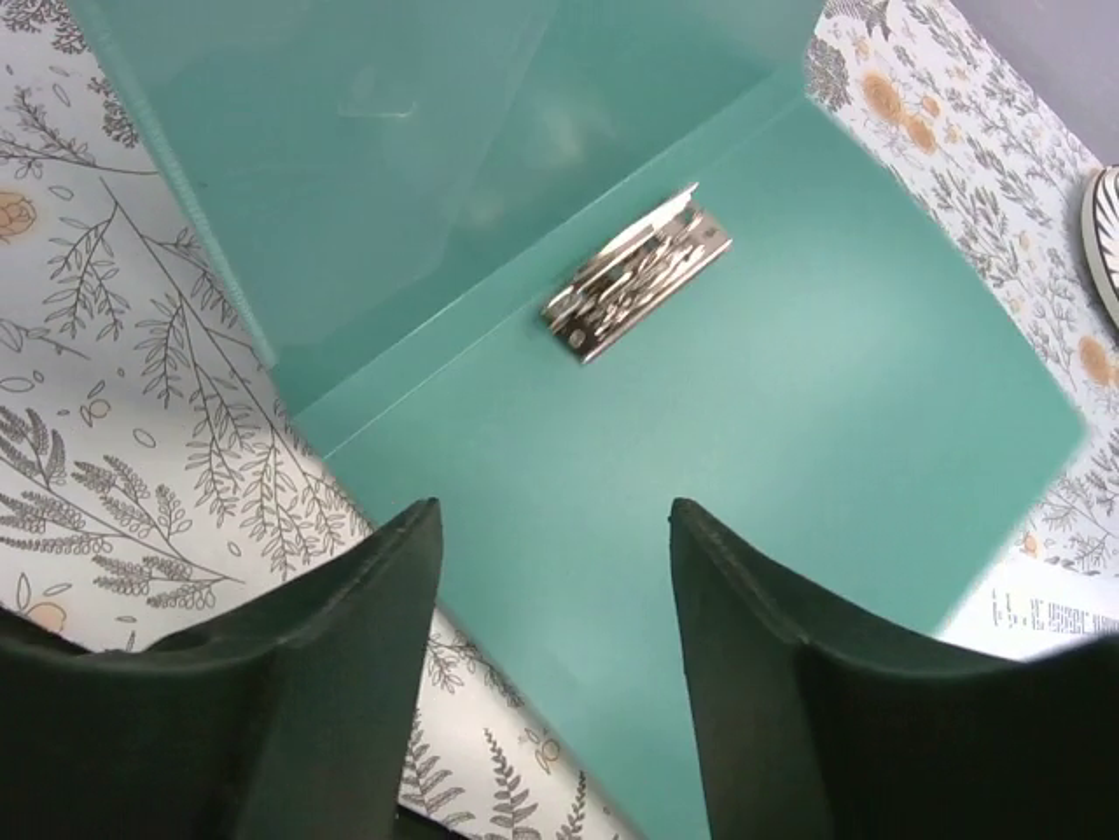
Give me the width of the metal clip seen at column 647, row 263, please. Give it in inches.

Approx. 1.3 inches

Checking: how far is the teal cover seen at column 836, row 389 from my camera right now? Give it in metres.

Approx. 0.315 metres

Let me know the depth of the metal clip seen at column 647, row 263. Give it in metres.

Approx. 0.297 metres

